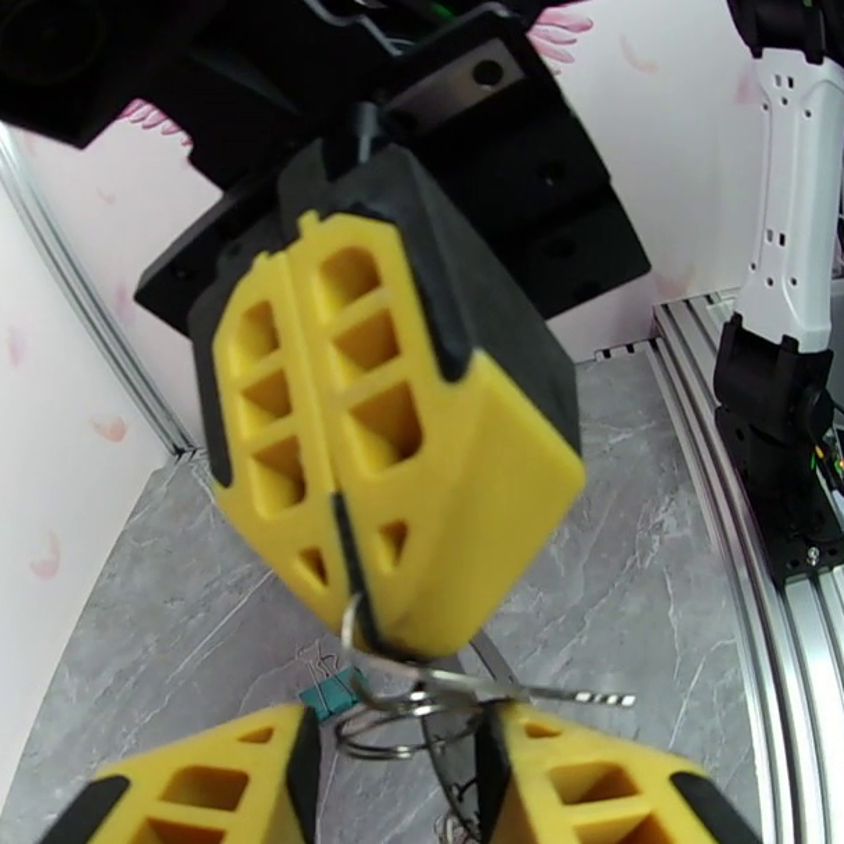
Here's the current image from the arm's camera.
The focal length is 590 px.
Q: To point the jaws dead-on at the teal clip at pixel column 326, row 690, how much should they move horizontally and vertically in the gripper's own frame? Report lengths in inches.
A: 2.4 left, 11.2 down
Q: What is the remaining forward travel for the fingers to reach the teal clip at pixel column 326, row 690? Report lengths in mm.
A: 223
